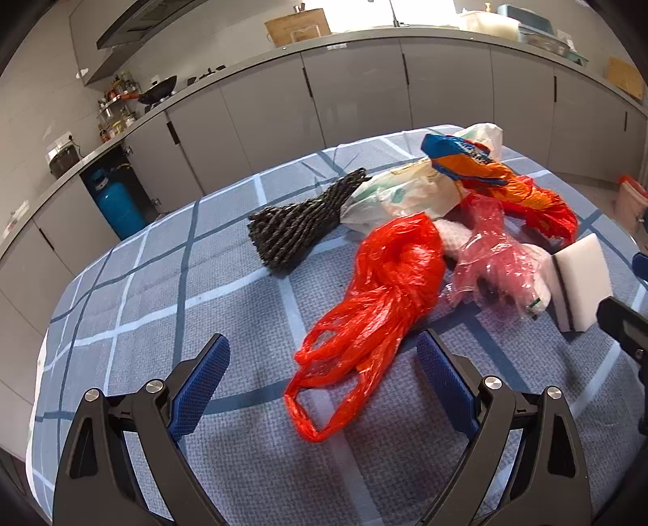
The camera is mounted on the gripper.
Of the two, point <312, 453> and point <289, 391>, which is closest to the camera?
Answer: point <312, 453>
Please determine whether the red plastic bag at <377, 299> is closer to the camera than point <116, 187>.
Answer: yes
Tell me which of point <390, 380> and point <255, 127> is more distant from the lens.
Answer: point <255, 127>
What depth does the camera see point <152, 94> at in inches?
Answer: 40.7
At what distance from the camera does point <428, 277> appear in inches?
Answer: 4.7
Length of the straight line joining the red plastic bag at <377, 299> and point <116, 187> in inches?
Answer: 72.7
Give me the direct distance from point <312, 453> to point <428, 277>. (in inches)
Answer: 4.4
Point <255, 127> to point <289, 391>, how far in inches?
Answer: 48.9
